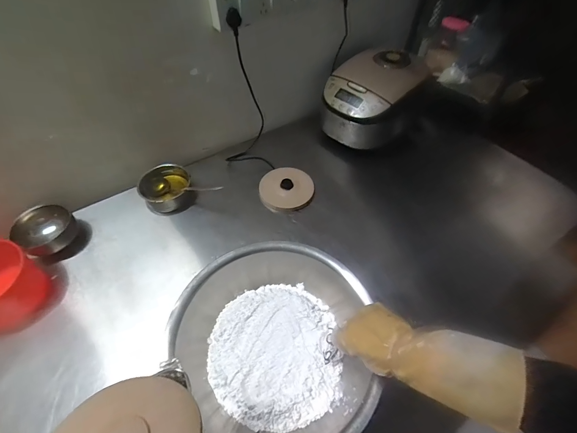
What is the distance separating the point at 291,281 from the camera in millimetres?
669

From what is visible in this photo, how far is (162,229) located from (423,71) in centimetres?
91.0

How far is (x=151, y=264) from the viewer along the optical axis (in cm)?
70.2

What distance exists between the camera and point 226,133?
907 mm

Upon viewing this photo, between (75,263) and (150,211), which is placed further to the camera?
(150,211)

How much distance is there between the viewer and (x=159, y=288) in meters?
0.665

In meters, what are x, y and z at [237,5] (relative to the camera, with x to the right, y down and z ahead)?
(-0.117, -0.484, 0.662)

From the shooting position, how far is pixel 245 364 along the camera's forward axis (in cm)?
53.3

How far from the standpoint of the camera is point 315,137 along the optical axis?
1.071m

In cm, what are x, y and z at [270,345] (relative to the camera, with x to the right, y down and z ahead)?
(-3.5, 24.7, 55.5)

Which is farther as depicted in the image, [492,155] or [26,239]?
[492,155]

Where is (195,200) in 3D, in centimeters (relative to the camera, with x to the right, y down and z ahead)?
(-26.2, -4.5, 81.6)

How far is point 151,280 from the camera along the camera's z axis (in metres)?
0.678

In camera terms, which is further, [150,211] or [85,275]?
[150,211]

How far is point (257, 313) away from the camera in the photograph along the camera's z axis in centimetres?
59.4

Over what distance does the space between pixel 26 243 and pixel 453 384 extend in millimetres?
893

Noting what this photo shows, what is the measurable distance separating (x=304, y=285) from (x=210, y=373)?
0.254 m

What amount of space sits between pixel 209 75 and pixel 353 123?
42.6 centimetres

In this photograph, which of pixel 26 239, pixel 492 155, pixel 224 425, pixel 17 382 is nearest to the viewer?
pixel 224 425

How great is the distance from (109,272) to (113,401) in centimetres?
47.3

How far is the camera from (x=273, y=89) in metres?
0.865

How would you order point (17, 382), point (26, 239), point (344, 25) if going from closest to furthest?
point (17, 382) → point (26, 239) → point (344, 25)

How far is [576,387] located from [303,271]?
457mm
